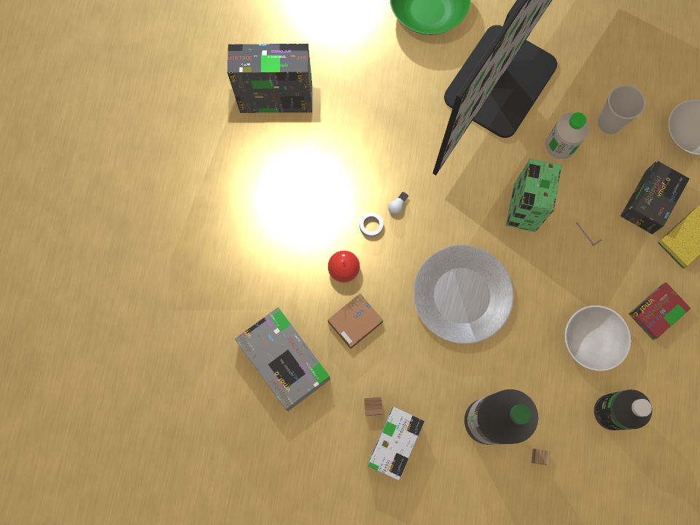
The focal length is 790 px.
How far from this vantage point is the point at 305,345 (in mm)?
1491

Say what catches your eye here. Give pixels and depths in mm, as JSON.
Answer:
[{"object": "box", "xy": [534, 195], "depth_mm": 1471}, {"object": "block", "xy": [540, 456], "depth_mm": 1484}]

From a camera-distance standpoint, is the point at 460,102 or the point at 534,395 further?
the point at 534,395

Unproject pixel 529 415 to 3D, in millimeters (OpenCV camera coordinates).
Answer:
(276, 236, 1221)

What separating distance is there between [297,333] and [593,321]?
0.583m

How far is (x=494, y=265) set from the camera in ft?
5.168

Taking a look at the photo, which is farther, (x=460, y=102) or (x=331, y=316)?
(x=331, y=316)

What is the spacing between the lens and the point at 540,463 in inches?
58.31

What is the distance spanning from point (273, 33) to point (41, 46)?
1.634 ft

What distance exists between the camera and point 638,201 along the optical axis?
1.562 meters

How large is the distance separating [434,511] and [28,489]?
0.765 meters

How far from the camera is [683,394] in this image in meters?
1.537

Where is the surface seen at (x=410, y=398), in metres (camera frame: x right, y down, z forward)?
(0.116, 0.263, 1.534)

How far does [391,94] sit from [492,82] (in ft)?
0.835

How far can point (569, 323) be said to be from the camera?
153.3 cm

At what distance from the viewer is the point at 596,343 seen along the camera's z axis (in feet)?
5.103

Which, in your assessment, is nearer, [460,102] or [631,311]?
[460,102]

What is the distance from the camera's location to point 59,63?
1.694 m
